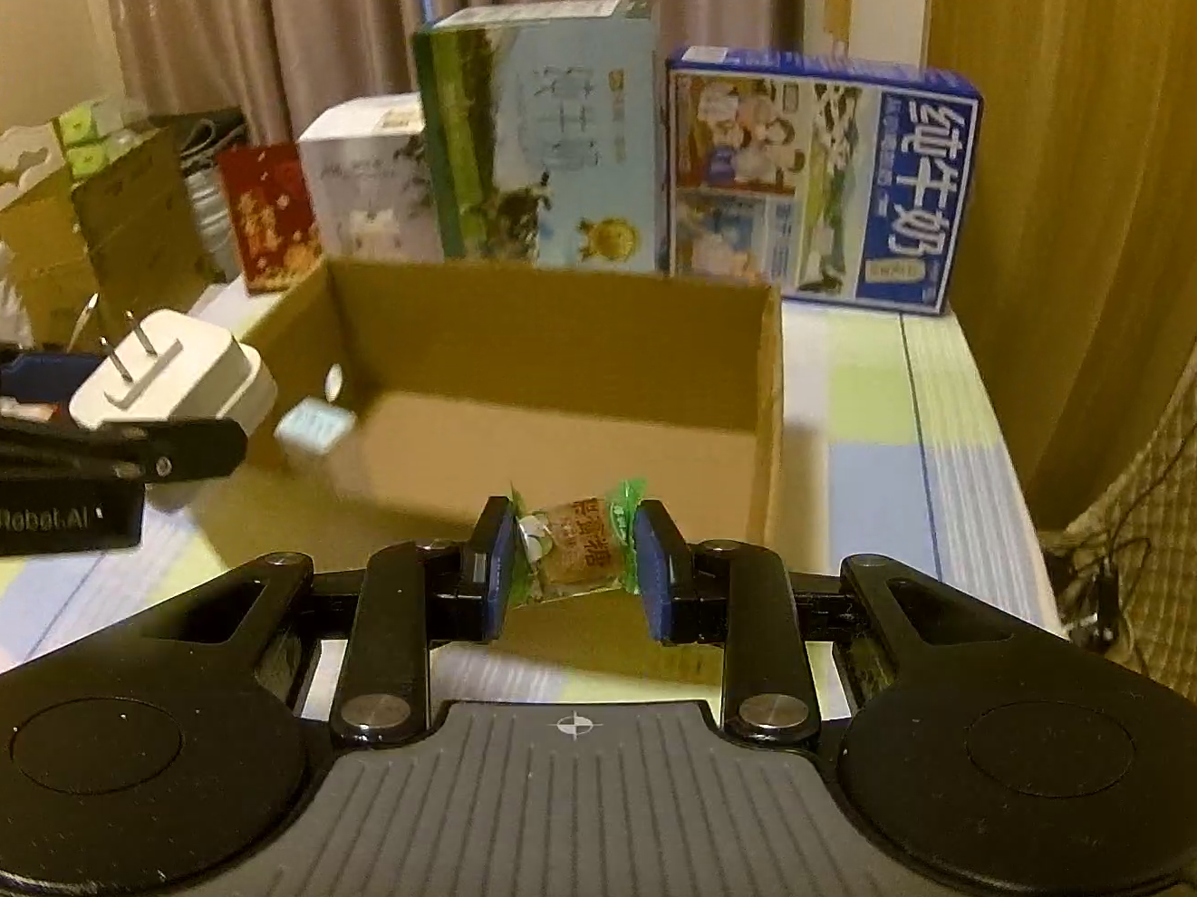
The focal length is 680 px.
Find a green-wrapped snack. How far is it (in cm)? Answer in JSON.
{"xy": [577, 546], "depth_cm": 11.8}
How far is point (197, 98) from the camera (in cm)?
163.2
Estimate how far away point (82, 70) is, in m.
1.505
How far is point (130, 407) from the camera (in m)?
0.180
